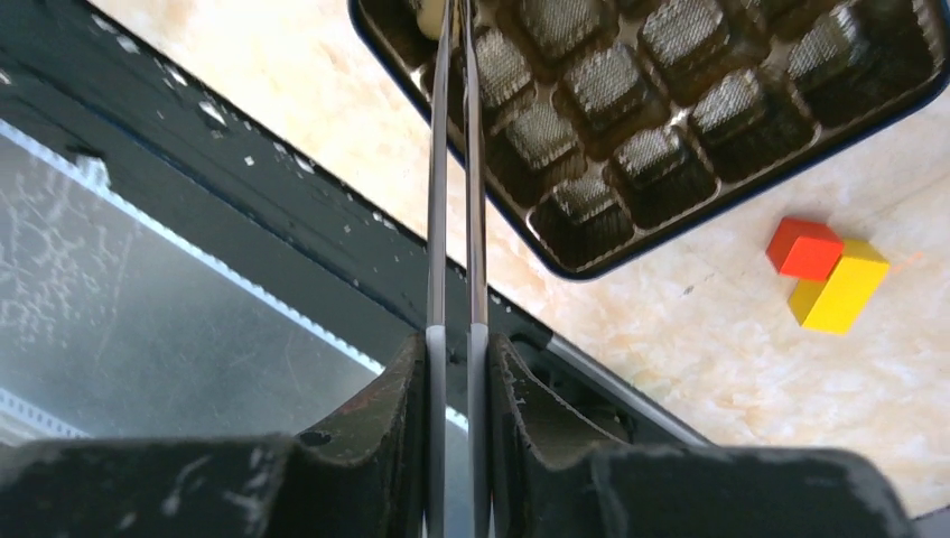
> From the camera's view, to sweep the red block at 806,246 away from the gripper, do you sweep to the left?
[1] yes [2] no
[2]
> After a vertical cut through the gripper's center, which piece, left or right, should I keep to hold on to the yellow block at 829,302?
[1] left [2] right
[2]
